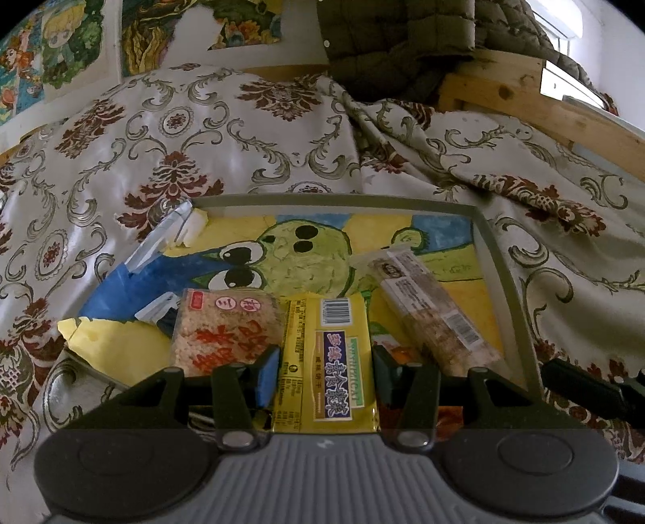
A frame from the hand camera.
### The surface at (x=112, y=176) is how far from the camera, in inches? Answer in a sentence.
The z-distance from the camera to the surface at (x=112, y=176) is 14.0 in.

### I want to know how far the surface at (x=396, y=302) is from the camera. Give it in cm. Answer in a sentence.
Looking through the camera, the surface at (x=396, y=302) is about 20.7 cm away.

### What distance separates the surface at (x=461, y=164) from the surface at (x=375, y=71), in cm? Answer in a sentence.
The straight-line distance between the surface at (x=461, y=164) and the surface at (x=375, y=71) is 36.7 cm.

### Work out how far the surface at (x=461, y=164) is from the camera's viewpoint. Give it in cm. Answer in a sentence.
The distance between the lens and the surface at (x=461, y=164) is 35.6 cm.

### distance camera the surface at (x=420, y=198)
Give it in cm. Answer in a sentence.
The depth of the surface at (x=420, y=198) is 33.2 cm.

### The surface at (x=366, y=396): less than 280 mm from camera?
Yes.

